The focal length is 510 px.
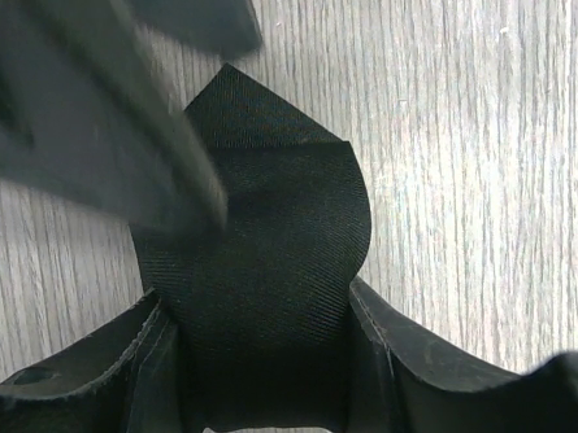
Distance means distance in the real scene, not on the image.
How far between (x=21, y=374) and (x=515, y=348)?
5.55 inches

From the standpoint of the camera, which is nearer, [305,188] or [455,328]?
[305,188]

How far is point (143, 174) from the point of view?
3.17 inches

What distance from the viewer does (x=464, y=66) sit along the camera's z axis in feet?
0.495

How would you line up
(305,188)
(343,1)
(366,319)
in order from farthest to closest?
(343,1)
(305,188)
(366,319)

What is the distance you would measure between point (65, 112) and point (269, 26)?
0.092 m

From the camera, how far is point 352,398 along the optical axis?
119mm

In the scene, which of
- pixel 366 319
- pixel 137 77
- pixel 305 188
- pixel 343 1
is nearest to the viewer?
pixel 137 77

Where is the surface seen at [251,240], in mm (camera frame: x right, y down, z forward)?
(-9, 5, 116)

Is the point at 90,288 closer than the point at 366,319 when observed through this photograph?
No

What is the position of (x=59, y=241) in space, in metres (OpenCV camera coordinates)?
(-0.072, 0.008, 0.157)

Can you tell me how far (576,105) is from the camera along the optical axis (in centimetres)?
15.2

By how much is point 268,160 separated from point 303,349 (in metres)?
0.049

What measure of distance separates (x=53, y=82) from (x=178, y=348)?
0.067 meters

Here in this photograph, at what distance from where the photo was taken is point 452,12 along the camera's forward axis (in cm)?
14.9

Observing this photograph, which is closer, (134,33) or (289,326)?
(134,33)

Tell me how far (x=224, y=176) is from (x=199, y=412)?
0.059m

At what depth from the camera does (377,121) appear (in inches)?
6.02

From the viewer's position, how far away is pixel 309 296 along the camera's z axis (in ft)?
0.381

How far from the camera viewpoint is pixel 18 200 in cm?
15.6

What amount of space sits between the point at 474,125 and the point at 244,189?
7.4cm

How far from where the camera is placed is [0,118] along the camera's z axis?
0.073 metres

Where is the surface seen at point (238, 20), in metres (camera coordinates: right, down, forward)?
(-0.014, -0.054, 0.139)
